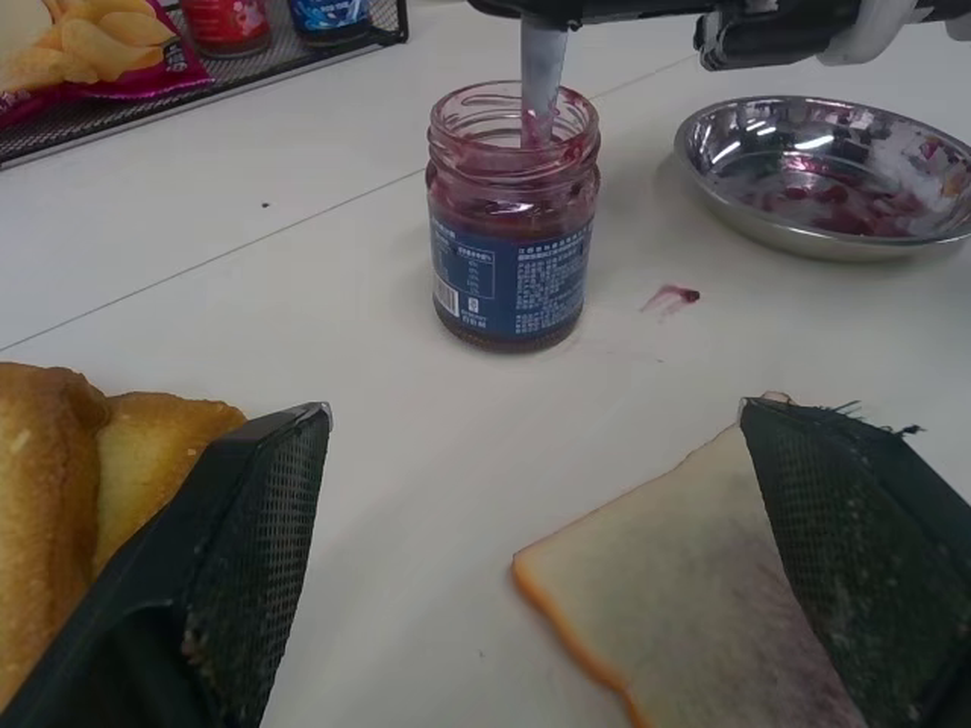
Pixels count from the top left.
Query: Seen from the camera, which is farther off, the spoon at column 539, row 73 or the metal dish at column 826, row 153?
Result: the metal dish
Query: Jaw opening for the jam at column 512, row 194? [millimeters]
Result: 53 millimeters
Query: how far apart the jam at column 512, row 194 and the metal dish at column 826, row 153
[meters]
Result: 0.222 meters
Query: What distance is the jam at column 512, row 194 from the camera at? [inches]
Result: 6.9 inches
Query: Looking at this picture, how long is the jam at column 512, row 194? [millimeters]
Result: 89 millimeters
